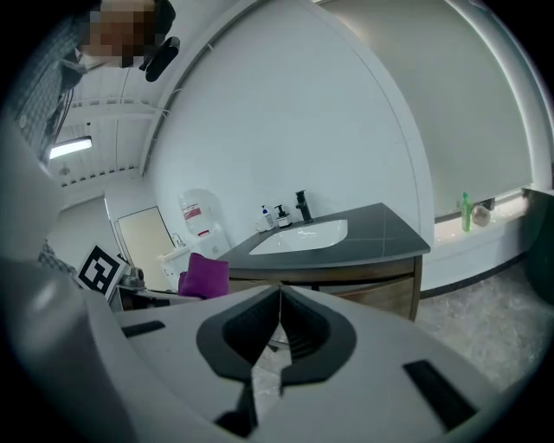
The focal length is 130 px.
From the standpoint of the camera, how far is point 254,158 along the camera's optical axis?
0.831 metres

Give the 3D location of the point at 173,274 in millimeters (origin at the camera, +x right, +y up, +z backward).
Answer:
(-1405, -704, -1401)

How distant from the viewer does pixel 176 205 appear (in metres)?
1.635

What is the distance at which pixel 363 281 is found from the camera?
282mm

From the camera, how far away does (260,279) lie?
0.452 metres

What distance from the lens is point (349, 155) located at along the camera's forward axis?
22.90 inches

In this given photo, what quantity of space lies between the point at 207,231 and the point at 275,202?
753 mm

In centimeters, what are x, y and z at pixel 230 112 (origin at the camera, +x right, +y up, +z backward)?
(-36.7, 84.8, -79.4)

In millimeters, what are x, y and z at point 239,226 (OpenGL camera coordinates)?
(-341, -36, -1107)

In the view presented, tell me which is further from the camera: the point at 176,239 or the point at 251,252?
the point at 176,239

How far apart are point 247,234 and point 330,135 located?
3.066 ft

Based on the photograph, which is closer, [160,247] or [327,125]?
[327,125]

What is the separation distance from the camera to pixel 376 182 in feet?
1.846

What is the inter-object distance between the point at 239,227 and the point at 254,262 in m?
0.689

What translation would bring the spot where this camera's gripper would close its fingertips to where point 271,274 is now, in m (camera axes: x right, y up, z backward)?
(-0.017, -0.121, -0.307)

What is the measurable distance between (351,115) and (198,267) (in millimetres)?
857

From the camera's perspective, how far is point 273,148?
2.467ft

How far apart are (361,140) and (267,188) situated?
0.623m

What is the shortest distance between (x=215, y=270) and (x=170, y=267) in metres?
1.794

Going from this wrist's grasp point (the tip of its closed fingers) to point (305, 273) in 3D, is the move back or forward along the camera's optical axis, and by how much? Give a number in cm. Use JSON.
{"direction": "forward", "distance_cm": 24.3}

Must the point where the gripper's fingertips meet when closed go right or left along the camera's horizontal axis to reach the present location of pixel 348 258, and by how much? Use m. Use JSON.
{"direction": "right", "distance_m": 0.176}

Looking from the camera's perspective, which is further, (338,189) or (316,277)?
(338,189)

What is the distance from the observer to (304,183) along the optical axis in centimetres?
74.1

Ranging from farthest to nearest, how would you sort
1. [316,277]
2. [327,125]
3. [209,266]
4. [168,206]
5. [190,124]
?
1. [168,206]
2. [190,124]
3. [327,125]
4. [316,277]
5. [209,266]

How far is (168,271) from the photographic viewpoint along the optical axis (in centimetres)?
146.3

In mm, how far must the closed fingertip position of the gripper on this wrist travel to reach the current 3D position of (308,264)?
253

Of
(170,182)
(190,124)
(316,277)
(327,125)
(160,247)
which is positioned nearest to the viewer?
(316,277)
